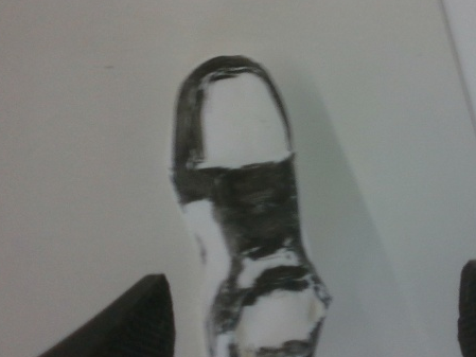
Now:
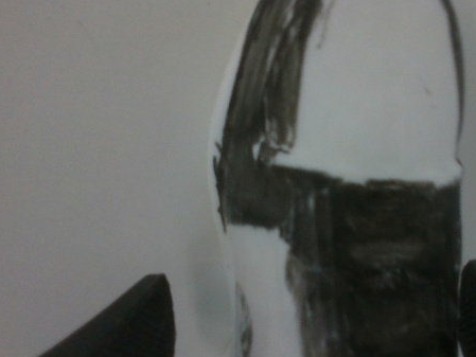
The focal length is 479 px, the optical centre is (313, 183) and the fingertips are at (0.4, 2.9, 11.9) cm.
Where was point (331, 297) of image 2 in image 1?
[234, 220]
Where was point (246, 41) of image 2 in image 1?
[175, 115]
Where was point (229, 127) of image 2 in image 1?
[174, 158]
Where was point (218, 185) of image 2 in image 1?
[176, 188]
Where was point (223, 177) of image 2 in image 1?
[177, 182]
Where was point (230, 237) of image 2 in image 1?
[187, 210]
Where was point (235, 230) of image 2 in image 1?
[187, 205]
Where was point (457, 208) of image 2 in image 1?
[290, 171]
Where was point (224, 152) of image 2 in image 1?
[175, 170]
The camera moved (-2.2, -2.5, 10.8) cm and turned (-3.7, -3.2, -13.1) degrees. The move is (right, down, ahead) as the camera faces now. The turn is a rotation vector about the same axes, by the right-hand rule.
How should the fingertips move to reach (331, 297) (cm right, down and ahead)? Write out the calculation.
Match in image 1: (234, 220)
Lens distortion: small
Corrected for the turn = (234, 220) rotated by (3.7, 3.2, 13.1) degrees = (258, 173)
Shift in y = 173 - 297 = -124 px
Pixels from centre = 173 - 183 = -10 px
Depth = (focal length × move down - pixels from centre × move ahead) / shift = (479 × (-2.5) - (-10) × 10.8) / (-124) = (-1197.5 - (-108)) / (-124) = -1089.5 / (-124) = 8.8 cm
Right of the camera = (x - centre x) × depth / focal length = (331 - 313) × 8.8 / 479 = 0.3 cm
Down from the camera = (y - centre y) × depth / focal length = (297 - 183) × 8.8 / 479 = 2.1 cm
Offset = (right, down, depth) - fingertips = (0.3, 2.1, 8.8) - (0.4, 2.9, 11.9) = (-0.1, -0.8, -3.1) cm
Between the fingers? no
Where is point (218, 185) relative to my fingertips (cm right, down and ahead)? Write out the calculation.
Match in image 1: (176, 188)
Lens distortion: small
Corrected for the turn = (176, 188) rotated by (3.7, 3.2, 13.1) degrees = (210, 130)
Shift in y = 130 - 185 = -55 px
Pixels from centre = 130 - 183 = -53 px
Depth = (focal length × move down - pixels from centre × move ahead) / shift = (479 × (-2.5) - (-53) × 10.8) / (-55) = (-1197.5 - (-572.4)) / (-55) = -625.1 / (-55) = 11.4 cm
Right of the camera = (x - centre x) × depth / focal length = (218 - 313) × 11.4 / 479 = -2.3 cm
Down from the camera = (y - centre y) × depth / focal length = (185 - 183) × 11.4 / 479 = 0.0 cm
Offset = (right, down, depth) - fingertips = (-2.3, 0.0, 11.4) - (0.4, 2.9, 11.9) = (-2.7, -2.9, -0.5) cm
Between the fingers? no
